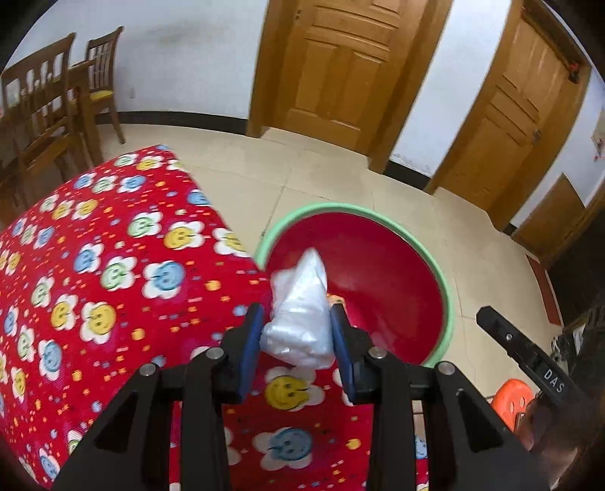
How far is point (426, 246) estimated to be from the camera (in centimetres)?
112.5

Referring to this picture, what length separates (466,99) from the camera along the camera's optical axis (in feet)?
2.985

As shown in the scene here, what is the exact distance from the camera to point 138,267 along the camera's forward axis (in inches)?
6.57

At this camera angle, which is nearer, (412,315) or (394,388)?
(394,388)

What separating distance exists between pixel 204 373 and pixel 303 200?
111.7cm

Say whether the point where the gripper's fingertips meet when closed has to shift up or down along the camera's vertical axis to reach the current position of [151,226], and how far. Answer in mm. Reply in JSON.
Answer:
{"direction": "up", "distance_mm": 58}

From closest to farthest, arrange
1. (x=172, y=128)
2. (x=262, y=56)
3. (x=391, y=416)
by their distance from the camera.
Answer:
1. (x=391, y=416)
2. (x=262, y=56)
3. (x=172, y=128)

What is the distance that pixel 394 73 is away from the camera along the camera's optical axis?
3.598 feet

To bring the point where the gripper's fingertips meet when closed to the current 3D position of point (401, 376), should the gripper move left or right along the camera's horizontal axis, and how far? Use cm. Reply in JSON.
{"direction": "right", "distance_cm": 3.3}

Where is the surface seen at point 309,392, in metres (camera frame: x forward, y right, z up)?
(0.139, 0.006, -0.099)

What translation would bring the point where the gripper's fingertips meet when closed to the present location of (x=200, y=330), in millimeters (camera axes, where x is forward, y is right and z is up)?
(19, -71, -23)

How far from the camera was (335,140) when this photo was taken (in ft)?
5.201

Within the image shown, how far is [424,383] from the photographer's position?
2.47 inches

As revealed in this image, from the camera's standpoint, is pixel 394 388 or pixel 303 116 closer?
pixel 394 388

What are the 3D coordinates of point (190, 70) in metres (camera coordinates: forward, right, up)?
(1.098, -0.750, 1.226)

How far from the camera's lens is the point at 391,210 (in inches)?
49.15

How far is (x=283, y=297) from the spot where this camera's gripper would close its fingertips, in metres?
0.026

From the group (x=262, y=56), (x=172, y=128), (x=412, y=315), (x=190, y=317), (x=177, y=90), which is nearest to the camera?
(x=190, y=317)

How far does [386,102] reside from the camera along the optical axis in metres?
1.277

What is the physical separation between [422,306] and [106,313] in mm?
356

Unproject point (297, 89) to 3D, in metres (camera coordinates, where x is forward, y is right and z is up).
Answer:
(1.347, -0.017, 1.119)

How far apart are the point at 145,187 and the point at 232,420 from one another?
261 millimetres

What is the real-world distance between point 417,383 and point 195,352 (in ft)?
0.454

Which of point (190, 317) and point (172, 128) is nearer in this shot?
point (190, 317)

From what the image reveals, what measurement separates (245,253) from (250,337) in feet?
0.403

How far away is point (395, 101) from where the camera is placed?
1.175m

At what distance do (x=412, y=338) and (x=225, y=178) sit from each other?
1.137 meters
